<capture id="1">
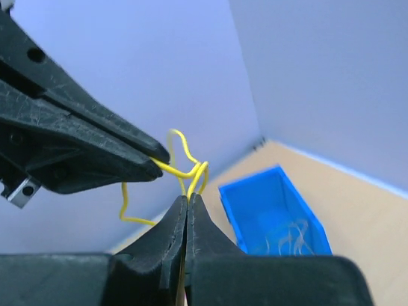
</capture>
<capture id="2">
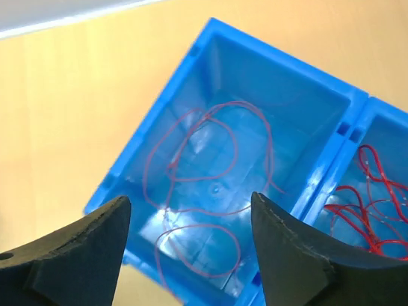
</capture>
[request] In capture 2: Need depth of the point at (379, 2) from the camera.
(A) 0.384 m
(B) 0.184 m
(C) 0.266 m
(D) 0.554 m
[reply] A
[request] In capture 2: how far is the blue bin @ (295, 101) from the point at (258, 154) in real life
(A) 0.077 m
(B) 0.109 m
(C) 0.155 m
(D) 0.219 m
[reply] A
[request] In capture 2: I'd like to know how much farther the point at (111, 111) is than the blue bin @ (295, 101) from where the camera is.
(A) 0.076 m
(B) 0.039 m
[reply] A
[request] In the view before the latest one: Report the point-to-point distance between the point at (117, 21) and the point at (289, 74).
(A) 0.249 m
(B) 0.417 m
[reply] B
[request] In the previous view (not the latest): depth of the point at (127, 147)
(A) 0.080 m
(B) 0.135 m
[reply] B
